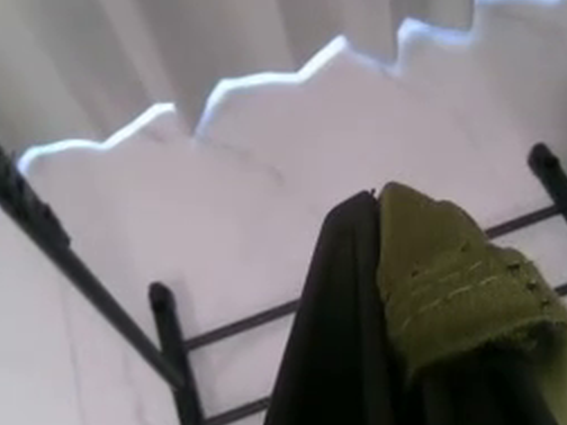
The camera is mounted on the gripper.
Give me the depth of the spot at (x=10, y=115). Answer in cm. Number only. 143
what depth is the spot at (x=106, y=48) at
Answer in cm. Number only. 136
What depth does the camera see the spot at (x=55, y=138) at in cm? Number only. 149
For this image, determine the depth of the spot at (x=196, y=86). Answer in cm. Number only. 145
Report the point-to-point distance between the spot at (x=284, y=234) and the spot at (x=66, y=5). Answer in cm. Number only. 54
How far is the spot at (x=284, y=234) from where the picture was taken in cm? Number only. 131
